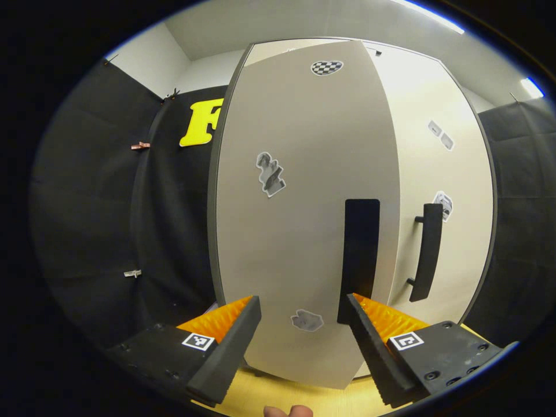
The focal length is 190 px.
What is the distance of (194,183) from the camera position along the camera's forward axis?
0.81m

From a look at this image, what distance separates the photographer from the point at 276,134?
0.755 ft

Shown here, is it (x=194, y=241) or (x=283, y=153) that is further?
(x=194, y=241)

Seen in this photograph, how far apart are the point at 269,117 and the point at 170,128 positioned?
89.4 centimetres

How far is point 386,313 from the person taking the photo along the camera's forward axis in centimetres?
9.0

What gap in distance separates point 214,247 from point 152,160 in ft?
2.77

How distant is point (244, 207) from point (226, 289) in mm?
162

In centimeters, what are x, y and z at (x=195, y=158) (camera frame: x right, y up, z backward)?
(-40.7, 27.2, -81.0)

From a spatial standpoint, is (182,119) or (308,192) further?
(182,119)

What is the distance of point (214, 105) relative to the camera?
2.723ft

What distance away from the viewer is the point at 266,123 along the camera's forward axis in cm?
24.0

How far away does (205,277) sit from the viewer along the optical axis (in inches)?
31.34

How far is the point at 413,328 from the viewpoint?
0.202 feet

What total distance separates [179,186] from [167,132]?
38.0cm

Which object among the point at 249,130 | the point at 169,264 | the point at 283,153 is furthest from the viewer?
the point at 169,264

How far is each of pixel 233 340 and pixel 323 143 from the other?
220mm

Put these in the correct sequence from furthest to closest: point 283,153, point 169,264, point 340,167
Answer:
1. point 169,264
2. point 283,153
3. point 340,167

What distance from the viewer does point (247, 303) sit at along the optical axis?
128mm

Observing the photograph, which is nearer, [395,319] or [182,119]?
[395,319]

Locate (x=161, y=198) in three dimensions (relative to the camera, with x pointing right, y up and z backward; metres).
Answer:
(-0.585, 0.055, -0.797)

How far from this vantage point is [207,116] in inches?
32.38

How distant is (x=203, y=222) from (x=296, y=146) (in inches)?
27.95

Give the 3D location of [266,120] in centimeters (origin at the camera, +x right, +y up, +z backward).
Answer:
(-2.0, 14.4, -24.0)
